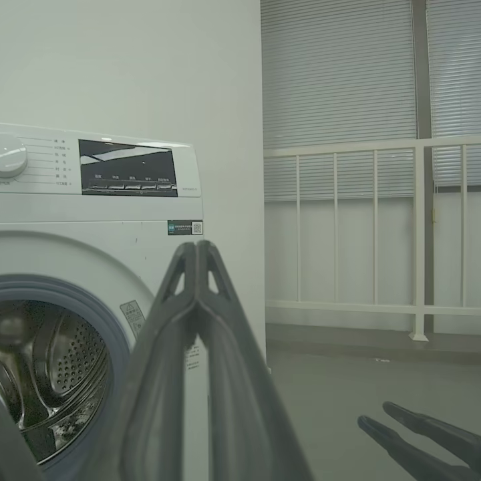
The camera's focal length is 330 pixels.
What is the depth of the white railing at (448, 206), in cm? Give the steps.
Physical size ≈ 92.7 cm
Endpoints: (444, 137), (455, 315)
Apparent size = sqrt((455 - 444)^2 + (315 - 137)^2) = 178 px
Distance = focal length * physical size / apparent size = 330 * 92.7 / 178 = 171.9 cm
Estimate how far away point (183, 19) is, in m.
1.122
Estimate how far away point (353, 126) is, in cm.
185.4
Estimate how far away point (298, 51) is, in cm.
183.5
